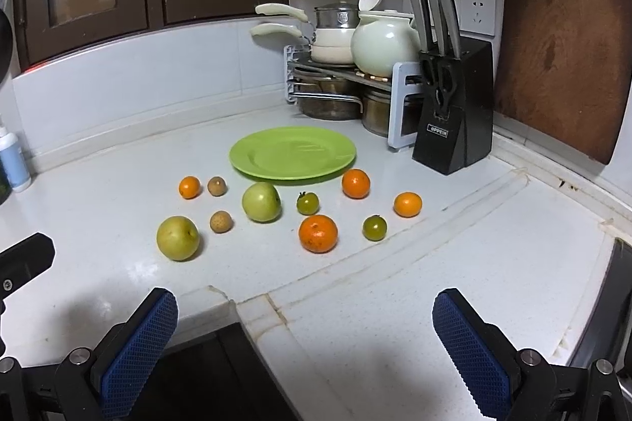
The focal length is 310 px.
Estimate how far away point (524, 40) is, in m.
0.398
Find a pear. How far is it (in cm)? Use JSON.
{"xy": [179, 237], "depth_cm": 31.2}
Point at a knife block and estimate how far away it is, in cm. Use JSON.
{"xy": [455, 123], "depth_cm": 44.9}
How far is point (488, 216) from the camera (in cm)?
39.0
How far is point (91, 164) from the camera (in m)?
0.569
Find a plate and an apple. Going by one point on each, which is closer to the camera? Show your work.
Plate: pixel (292, 153), depth ≈ 55.8 cm
Apple: pixel (262, 202), depth ≈ 37.0 cm
Depths: 37.0 < 55.8
Answer: apple
